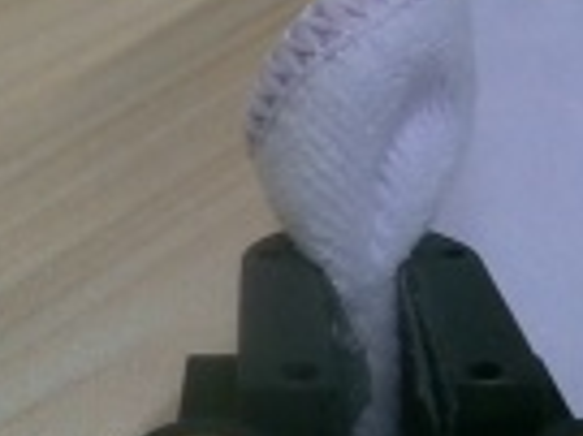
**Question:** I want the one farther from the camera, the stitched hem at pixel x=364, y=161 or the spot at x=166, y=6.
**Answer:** spot at x=166, y=6

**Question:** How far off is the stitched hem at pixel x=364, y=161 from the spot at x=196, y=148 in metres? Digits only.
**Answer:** 0.061

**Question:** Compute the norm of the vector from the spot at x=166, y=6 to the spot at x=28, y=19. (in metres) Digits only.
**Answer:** 0.026

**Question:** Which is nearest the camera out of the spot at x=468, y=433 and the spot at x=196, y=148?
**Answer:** spot at x=468, y=433

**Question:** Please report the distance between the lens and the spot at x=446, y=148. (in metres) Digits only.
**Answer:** 0.124

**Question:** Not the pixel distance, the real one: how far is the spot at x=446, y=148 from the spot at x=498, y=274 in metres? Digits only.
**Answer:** 0.038

